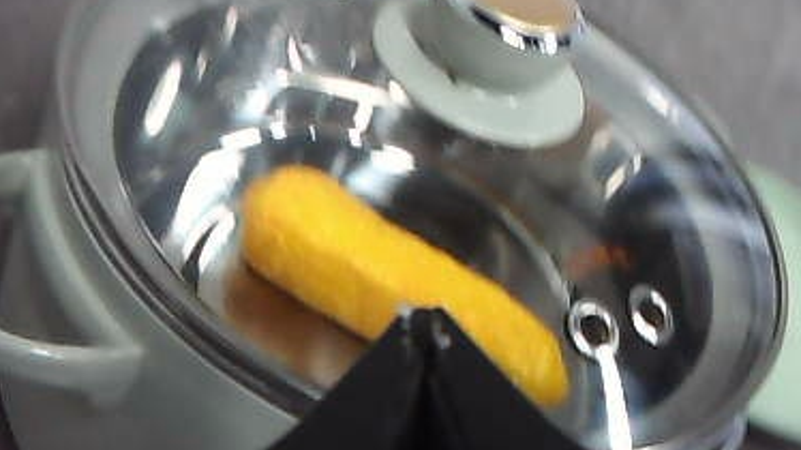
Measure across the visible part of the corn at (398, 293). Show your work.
Actual size ~ 13.5 cm
Edges: (244, 195), (565, 400)
Size in pixels = sqrt((565 - 244)**2 + (400 - 195)**2) = 381 px
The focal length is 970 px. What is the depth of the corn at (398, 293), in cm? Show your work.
Distance = focal length * actual size / size in pixels = 970 * 13.5 / 381 = 34.4 cm
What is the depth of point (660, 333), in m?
0.337
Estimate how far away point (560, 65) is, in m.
0.280
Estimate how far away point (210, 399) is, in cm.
22.7
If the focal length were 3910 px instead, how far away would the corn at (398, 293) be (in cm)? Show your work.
Distance = focal length * actual size / size in pixels = 3910 * 13.5 / 381 = 138.5 cm
